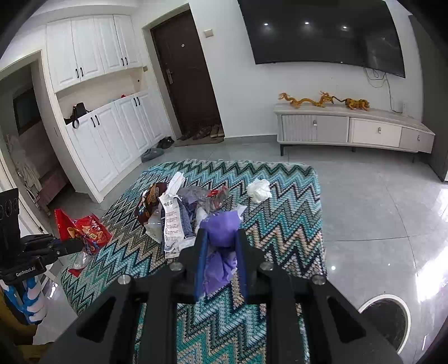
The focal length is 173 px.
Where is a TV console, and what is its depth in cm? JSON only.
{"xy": [356, 126], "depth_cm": 100.6}
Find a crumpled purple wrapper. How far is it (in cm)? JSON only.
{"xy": [223, 229], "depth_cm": 11.9}
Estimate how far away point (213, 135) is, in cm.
213.2
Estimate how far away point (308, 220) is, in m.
0.293
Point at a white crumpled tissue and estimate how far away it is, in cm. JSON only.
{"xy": [259, 190], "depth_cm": 35.3}
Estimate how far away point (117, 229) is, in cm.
39.5
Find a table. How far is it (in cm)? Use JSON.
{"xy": [280, 224], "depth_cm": 30.6}
